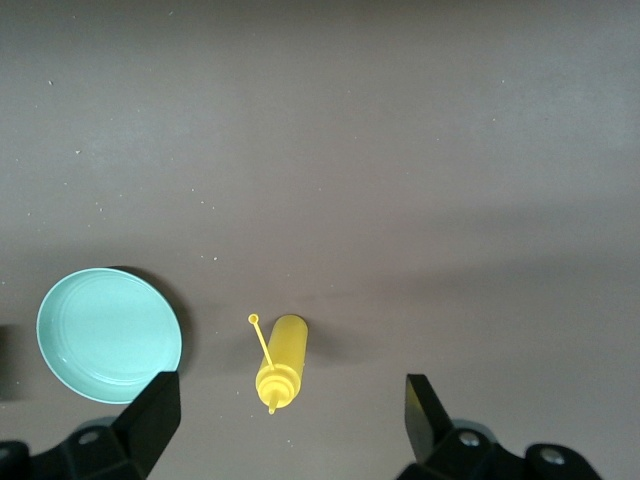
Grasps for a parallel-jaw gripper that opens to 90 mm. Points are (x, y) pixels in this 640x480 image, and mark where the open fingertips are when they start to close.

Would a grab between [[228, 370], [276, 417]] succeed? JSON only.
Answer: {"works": false, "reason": "slips"}

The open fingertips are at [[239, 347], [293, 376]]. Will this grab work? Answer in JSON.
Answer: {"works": false, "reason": "finger_hits_object"}

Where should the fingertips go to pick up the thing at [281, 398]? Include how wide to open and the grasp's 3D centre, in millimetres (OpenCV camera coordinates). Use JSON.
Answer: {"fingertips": [[251, 352], [298, 400]], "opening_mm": 72, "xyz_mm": [-49, 140, 399]}

